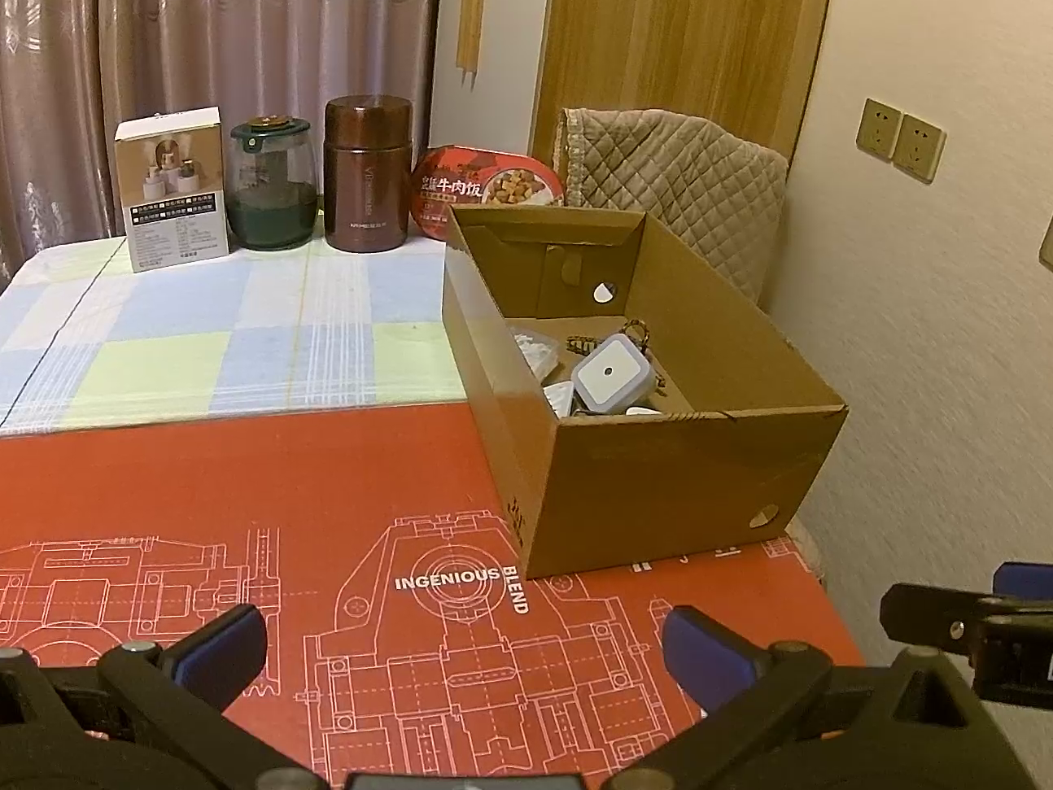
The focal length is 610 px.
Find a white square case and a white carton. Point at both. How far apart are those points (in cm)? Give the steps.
White square case: pixel (607, 371), depth: about 50.9 cm
White carton: pixel (172, 188), depth: about 62.3 cm
Offset across the image: about 54.0 cm
Depth offset = 62.3 - 50.9 = 11.4 cm
Total distance = sqrt(offset across the image^2 + depth offset^2) = sqrt(54.0^2 + 11.4^2) = 55.2 cm
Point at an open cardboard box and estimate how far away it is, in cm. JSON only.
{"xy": [677, 468], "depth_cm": 34.3}
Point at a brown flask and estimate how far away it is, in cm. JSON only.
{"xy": [367, 175], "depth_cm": 67.7}
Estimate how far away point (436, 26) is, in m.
1.257
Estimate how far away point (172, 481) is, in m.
0.430
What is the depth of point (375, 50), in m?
1.335
